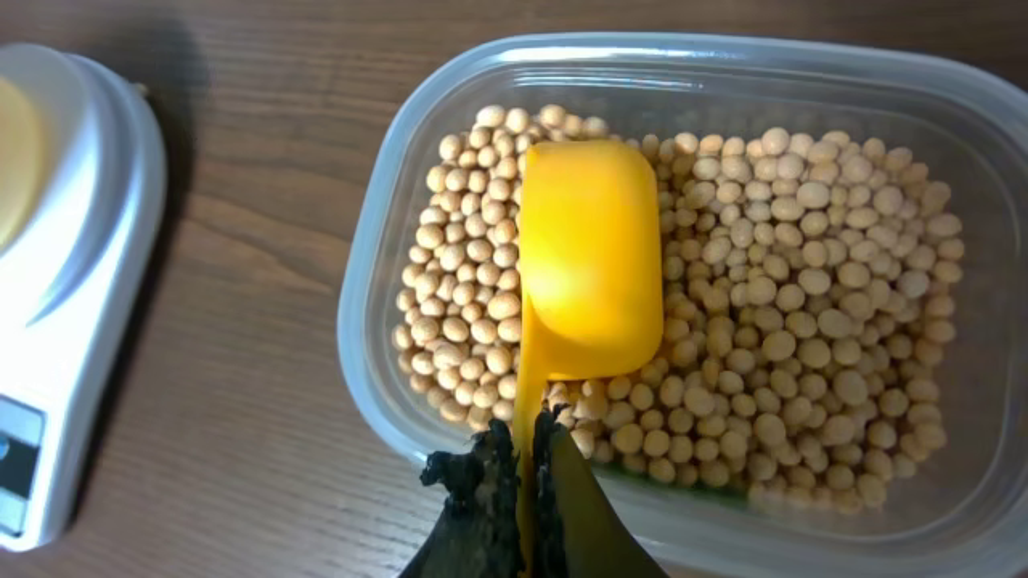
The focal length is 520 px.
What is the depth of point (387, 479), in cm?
20.2
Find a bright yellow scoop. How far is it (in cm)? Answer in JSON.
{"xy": [590, 227], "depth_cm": 11.8}
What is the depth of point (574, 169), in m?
0.123
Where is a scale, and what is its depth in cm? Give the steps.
Position in the image: (84, 146)
Endpoints: (82, 58), (82, 464)
Apparent span = 464 − 58 = 406 px
Actual span ≈ 18.5 cm
Distance from the camera = focal length × actual span / apparent span = 520 × 18.5 / 406 = 23.7 cm
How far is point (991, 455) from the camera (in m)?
0.105
